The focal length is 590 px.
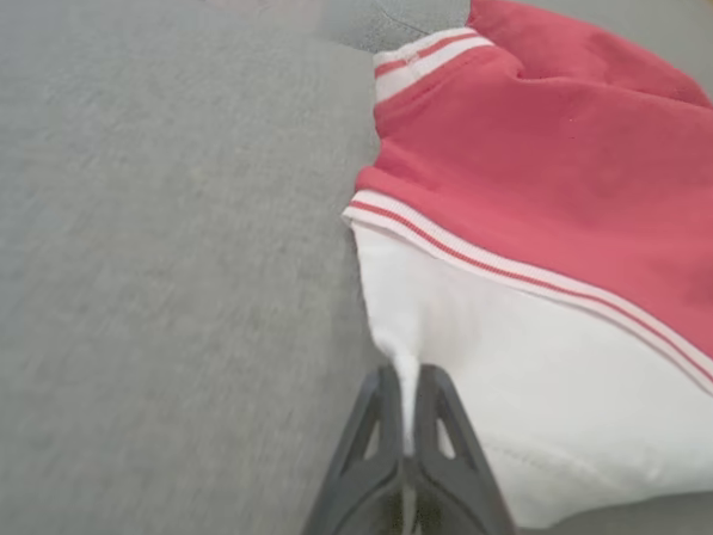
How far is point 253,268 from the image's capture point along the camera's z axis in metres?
0.175

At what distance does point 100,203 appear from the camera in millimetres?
183

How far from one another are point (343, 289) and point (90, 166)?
91 millimetres

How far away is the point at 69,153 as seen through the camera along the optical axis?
0.199 meters

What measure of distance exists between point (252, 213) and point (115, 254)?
44mm

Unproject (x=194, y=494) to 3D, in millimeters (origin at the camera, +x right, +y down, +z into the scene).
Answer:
(-35, 49, 123)

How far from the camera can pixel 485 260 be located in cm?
18.5

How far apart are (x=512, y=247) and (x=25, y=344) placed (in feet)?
0.465

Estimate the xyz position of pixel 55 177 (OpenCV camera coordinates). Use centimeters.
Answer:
(-9.1, -2.7, 18.9)

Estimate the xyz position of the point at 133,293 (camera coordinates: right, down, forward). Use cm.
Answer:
(-5.9, 0.7, 16.0)

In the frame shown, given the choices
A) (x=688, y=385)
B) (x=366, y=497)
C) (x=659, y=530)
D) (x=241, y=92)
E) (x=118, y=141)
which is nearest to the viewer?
(x=366, y=497)

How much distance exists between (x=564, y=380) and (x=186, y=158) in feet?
0.472

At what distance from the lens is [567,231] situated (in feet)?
0.689

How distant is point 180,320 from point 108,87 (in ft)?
0.406

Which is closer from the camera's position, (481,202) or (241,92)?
(481,202)

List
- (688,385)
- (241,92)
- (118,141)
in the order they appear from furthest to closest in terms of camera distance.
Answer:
(241,92), (118,141), (688,385)

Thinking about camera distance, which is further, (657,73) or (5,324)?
(657,73)

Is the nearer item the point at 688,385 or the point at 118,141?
the point at 688,385

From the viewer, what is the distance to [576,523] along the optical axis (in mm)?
135

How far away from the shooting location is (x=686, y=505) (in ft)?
0.476

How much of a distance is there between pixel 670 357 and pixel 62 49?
25.5 centimetres

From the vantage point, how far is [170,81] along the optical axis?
0.250 meters

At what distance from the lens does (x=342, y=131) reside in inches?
9.78
